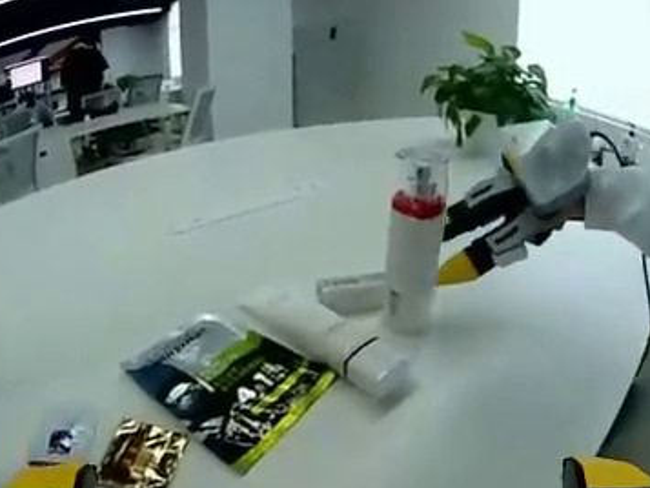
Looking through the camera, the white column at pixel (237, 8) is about 250.6 cm away.
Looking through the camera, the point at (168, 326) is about 36.6 cm away.
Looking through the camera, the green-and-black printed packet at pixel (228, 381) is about 29.8 cm away.
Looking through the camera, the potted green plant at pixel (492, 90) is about 90.0 cm away.
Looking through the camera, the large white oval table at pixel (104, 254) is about 50.9 cm away.
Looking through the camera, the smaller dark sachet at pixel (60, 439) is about 23.1 cm away.
